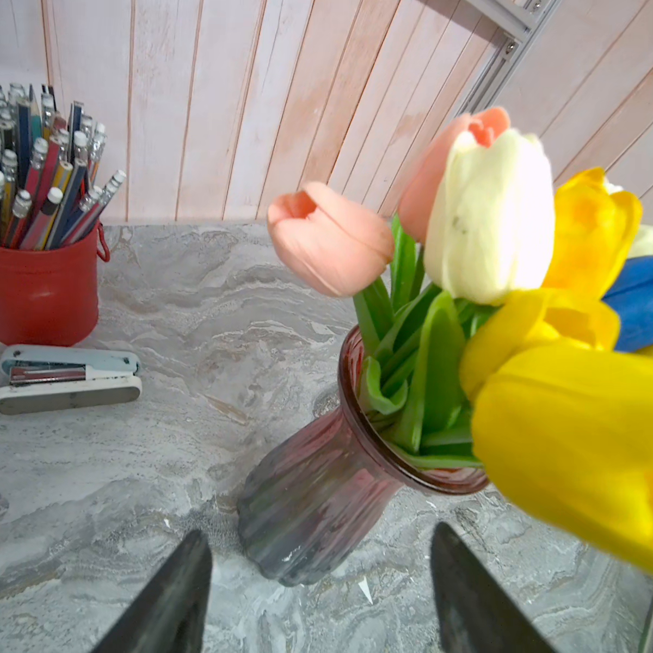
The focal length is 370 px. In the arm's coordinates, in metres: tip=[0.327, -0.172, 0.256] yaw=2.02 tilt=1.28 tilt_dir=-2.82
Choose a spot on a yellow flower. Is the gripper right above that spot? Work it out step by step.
Yellow flower: pixel (597, 216)
Spot straight below the gripper: below the picture
Offset right in the picture ~ 0.049 m
Offset up in the picture ~ 0.058 m
Picture right, in the arm's axes = (cos(yaw), sin(yaw)) = (cos(2.02), sin(2.02)) = (-0.434, 0.901)
Picture up, in the arm's axes = (-sin(yaw), cos(yaw)) = (-0.901, -0.434)
Move = offset right * picture right + offset up * picture up = 0.049 * (-0.434, 0.901) + 0.058 * (-0.901, -0.434) = (-0.074, 0.019) m
Goal = tip + move = (0.327, -0.172) + (-0.074, 0.019) = (0.253, -0.153) m
Distance to move = sqrt((-0.074)**2 + 0.019**2) = 0.076 m
Lined up (within 0.02 m)? 0.076 >= 0.02, so no
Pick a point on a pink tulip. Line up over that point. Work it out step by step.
Pink tulip: pixel (332, 239)
Spot straight below the gripper: below the picture
Offset right in the picture ~ -0.010 m
Offset up in the picture ~ 0.075 m
Picture right, in the arm's axes = (cos(yaw), sin(yaw)) = (cos(2.02), sin(2.02)) = (-0.434, 0.901)
Picture up, in the arm's axes = (-sin(yaw), cos(yaw)) = (-0.901, -0.434)
Move = offset right * picture right + offset up * picture up = -0.010 * (-0.434, 0.901) + 0.075 * (-0.901, -0.434) = (-0.063, -0.042) m
Goal = tip + move = (0.327, -0.172) + (-0.063, -0.042) = (0.264, -0.214) m
Distance to move = sqrt((-0.063)**2 + (-0.042)**2) = 0.076 m
Lined up to begin with (within 0.02 m)? 0.076 >= 0.02, so no
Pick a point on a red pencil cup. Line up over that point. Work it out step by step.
Red pencil cup: pixel (34, 289)
Spot straight below the gripper: below the picture
Offset right in the picture ~ -0.180 m
Offset up in the picture ~ 0.197 m
Picture right, in the arm's axes = (cos(yaw), sin(yaw)) = (cos(2.02), sin(2.02)) = (-0.434, 0.901)
Picture up, in the arm's axes = (-sin(yaw), cos(yaw)) = (-0.901, -0.434)
Move = offset right * picture right + offset up * picture up = -0.180 * (-0.434, 0.901) + 0.197 * (-0.901, -0.434) = (-0.099, -0.248) m
Goal = tip + move = (0.327, -0.172) + (-0.099, -0.248) = (0.228, -0.420) m
Distance to move = sqrt((-0.099)**2 + (-0.248)**2) = 0.267 m
Lined up to begin with (within 0.02 m)? 0.267 >= 0.02, so no
